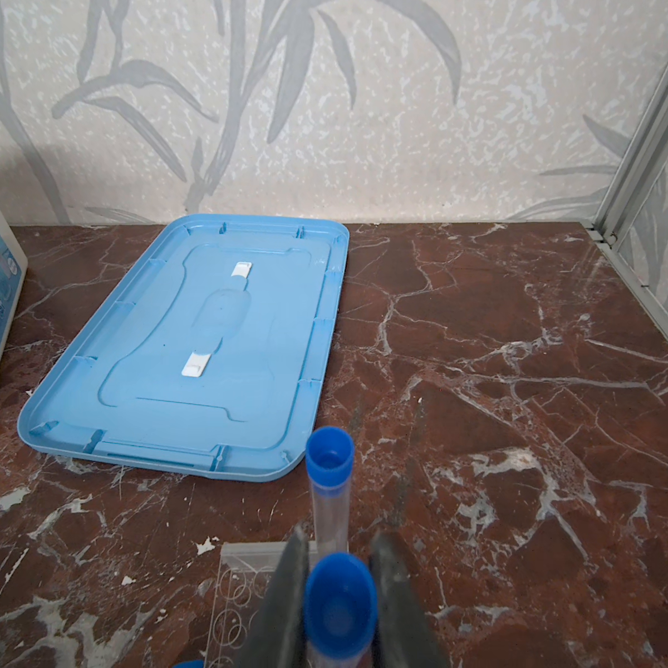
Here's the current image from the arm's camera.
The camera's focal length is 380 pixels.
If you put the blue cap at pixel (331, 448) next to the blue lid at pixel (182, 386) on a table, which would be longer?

blue lid

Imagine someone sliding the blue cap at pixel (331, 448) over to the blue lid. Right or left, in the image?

left

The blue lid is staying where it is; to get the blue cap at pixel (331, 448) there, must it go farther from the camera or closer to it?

farther

